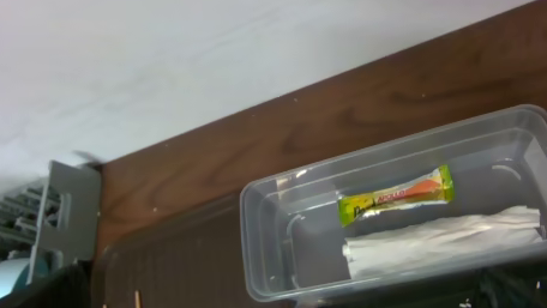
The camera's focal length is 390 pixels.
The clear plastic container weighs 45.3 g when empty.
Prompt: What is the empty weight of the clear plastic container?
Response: 45.3 g

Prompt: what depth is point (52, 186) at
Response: It's roughly 0.602 meters from the lens.

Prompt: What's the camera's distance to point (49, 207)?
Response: Depth: 0.594 meters.

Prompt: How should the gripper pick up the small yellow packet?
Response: Pinch it gently across its narrow middle and lift it straight up, clear of the container's sides.

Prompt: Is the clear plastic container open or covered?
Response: Open, with no lid on

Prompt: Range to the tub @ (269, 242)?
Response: Roughly 0.461 meters.

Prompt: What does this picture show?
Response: A clear plastic container holding a small yellow packet and a crinkled white item sits on a dark surface, with a grey rack at the left and a pale wall or surface beyond a strip of brown wood.

